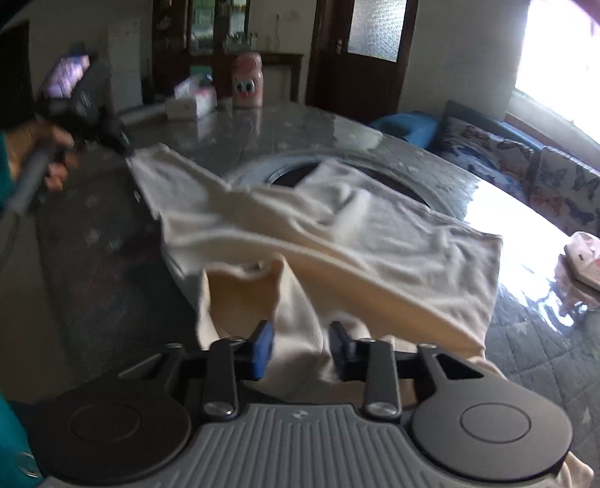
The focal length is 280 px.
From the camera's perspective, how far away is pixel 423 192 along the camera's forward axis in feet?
1.30

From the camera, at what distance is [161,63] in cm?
312.4

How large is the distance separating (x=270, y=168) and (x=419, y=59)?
6.284 ft

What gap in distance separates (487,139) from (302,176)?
161.2 cm

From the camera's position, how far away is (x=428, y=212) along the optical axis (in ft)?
1.11

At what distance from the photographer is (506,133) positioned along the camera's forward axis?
1.28 meters

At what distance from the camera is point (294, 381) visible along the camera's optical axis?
5.36 inches

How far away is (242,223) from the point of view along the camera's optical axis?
24.6 centimetres

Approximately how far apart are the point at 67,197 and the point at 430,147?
177.5cm

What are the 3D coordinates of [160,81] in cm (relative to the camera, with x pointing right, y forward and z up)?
(-217.1, 330.5, 277.1)

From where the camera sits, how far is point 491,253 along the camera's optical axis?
287mm

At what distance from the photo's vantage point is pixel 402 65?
1.59 metres

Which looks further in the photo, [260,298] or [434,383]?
[260,298]

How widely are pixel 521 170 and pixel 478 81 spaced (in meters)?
0.69

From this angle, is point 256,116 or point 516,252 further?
point 256,116

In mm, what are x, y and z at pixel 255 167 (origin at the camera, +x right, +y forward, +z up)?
(-65, 390, 134)

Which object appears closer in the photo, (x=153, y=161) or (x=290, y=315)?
(x=290, y=315)
